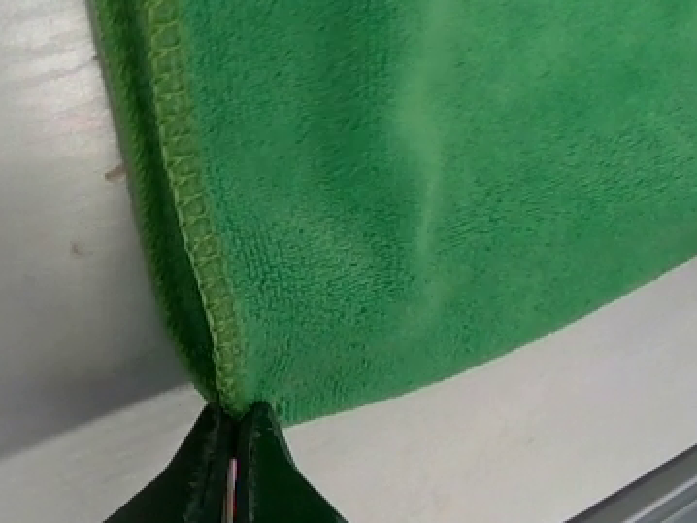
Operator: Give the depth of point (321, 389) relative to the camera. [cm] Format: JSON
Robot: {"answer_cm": 16.0}
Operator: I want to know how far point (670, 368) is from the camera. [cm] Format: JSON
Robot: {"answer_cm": 27.6}
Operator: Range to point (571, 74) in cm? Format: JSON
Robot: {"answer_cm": 16.8}
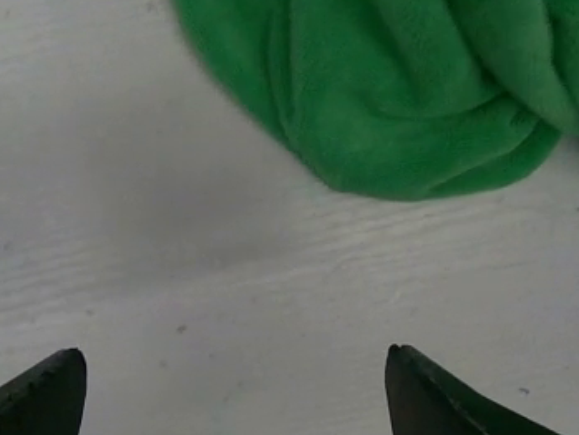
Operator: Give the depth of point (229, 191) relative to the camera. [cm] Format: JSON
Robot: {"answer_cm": 22.4}
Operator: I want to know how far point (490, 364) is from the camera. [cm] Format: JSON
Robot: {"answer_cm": 25.6}
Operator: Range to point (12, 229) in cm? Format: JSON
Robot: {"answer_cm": 21.6}
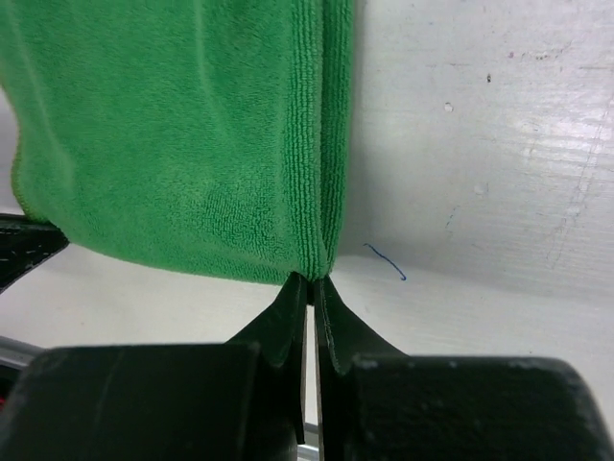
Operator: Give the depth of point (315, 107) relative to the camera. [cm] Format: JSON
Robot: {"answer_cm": 12.6}
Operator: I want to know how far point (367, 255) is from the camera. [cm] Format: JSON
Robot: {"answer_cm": 16.1}
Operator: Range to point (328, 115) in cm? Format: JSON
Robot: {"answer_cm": 13.1}
